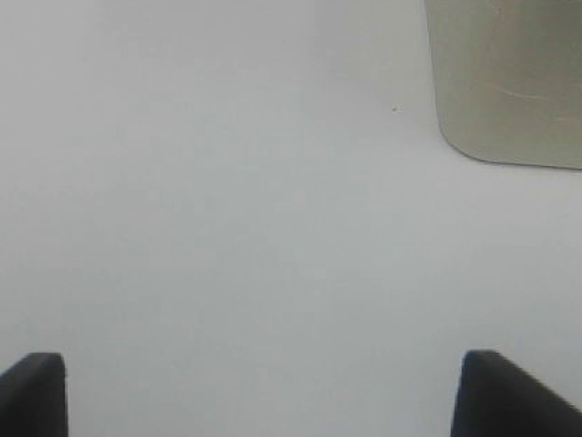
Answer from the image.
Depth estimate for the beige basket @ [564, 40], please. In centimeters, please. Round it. 33 centimeters.
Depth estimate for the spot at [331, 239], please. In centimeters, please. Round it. 39 centimeters.
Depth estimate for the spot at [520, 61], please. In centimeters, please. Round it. 35 centimeters.
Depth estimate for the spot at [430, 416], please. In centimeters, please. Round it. 33 centimeters.
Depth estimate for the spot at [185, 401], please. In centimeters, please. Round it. 33 centimeters.
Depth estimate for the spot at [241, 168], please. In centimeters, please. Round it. 41 centimeters.
